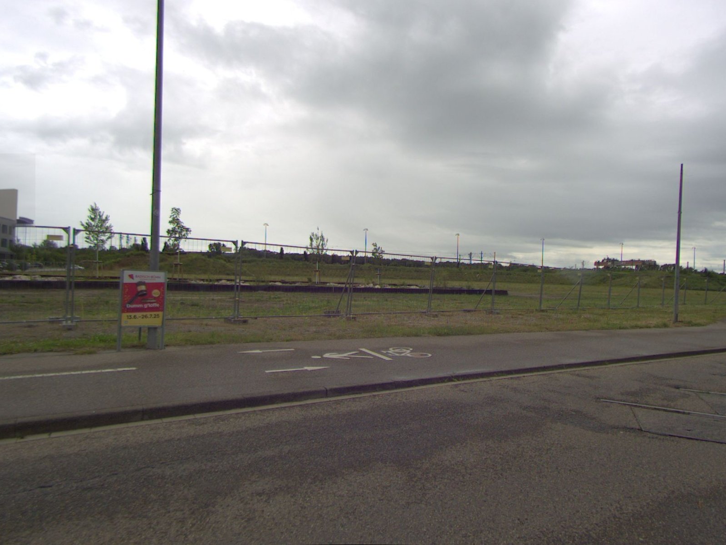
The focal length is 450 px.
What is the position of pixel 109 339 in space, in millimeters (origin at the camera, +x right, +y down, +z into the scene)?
(-4545, 1149, 7943)

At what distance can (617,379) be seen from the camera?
6698mm

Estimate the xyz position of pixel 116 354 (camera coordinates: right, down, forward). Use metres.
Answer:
(-3.84, 1.22, 6.93)

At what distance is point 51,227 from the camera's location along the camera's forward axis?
8.92 metres

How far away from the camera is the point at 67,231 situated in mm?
8916

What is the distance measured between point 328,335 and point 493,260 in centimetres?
1010

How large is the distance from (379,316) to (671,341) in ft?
23.4

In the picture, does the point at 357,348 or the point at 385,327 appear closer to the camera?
the point at 357,348

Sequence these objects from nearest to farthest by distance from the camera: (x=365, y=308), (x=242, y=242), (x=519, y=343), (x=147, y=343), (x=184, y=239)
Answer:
(x=147, y=343), (x=519, y=343), (x=184, y=239), (x=242, y=242), (x=365, y=308)

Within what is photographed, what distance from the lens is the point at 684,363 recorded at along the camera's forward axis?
8360 millimetres

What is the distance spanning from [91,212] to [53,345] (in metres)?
35.2

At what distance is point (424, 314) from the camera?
14976mm

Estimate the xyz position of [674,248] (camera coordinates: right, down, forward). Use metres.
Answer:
(10.97, -0.79, 15.80)

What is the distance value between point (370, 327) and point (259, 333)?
2.73 meters

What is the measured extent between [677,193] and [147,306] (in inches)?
677

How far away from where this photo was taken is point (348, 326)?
1072 centimetres

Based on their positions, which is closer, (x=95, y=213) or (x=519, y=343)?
(x=519, y=343)

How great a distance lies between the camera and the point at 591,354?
8441 mm

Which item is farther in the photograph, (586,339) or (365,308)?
(365,308)

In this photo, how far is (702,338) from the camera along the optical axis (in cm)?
1145

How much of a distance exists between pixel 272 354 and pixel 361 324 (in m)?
4.64

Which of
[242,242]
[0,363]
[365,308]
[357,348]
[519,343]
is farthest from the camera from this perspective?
[365,308]

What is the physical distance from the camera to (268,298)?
73.5ft
